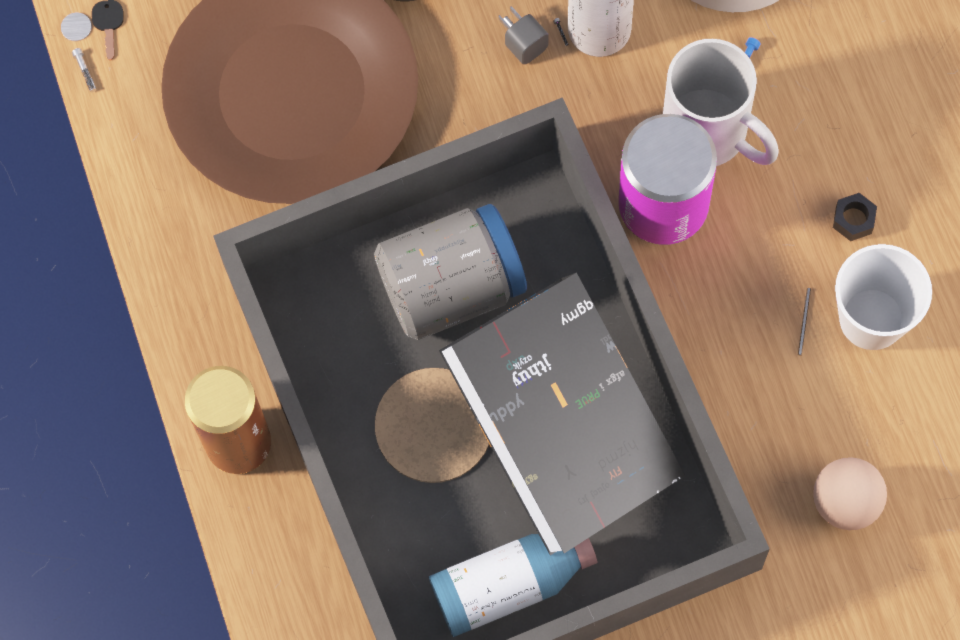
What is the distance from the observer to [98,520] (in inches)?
115.91

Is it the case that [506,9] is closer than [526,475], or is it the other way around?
[526,475]

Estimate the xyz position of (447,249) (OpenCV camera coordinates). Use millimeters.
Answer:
(-25, -55, 2073)

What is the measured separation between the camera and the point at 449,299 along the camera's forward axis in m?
2.08

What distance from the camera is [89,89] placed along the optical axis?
7.241ft

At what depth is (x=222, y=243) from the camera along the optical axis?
6.858 ft

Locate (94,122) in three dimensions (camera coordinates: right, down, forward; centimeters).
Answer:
(-32.1, -16.4, 220.4)

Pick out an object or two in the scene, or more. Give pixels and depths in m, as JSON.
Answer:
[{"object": "nut", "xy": [854, 204], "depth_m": 2.157}, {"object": "charger", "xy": [525, 37], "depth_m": 2.179}]

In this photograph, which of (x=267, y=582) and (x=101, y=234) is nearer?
(x=267, y=582)

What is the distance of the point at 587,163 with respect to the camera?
2104 mm

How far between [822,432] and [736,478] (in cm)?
12.0

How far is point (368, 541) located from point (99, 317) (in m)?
1.00

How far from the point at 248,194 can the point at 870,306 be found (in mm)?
512

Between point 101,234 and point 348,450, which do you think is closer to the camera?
point 348,450

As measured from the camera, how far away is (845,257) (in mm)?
2154

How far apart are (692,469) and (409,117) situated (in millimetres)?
371

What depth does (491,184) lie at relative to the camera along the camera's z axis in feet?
7.14

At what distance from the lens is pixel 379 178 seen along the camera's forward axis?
6.902 feet
